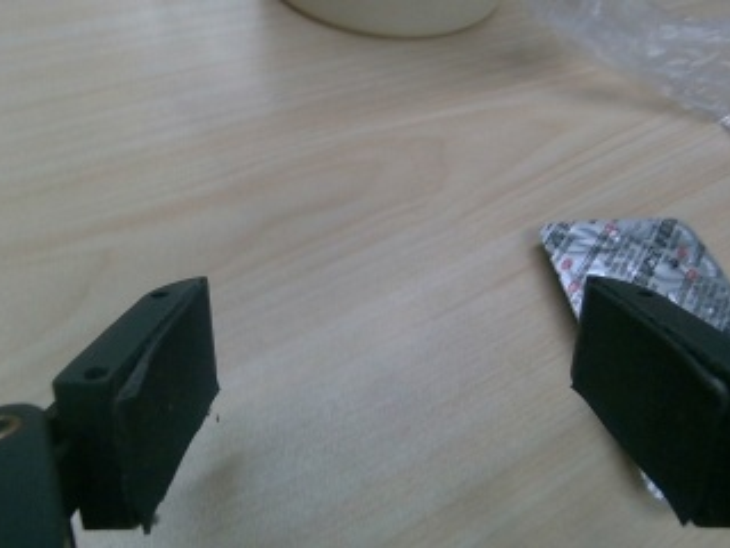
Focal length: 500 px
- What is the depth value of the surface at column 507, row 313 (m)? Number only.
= 0.153
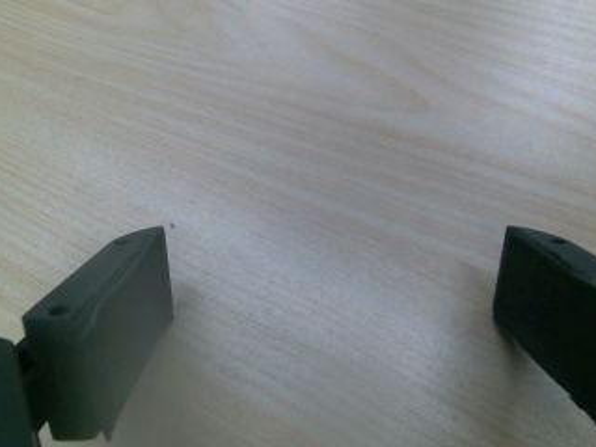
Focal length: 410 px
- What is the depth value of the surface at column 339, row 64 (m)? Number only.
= 0.144
